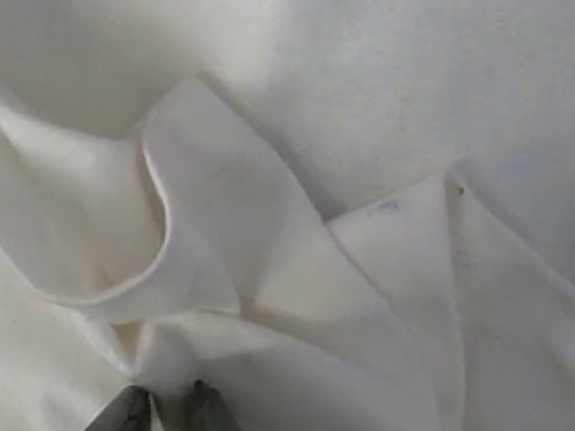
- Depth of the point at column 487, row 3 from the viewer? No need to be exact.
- 13 centimetres
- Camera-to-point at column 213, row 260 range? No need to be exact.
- 14 centimetres
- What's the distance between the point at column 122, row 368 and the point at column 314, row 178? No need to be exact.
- 5 centimetres
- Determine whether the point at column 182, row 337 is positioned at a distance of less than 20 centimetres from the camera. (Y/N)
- Y
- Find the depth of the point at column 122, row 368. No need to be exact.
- 14 centimetres
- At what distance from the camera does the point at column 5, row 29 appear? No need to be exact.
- 15 centimetres
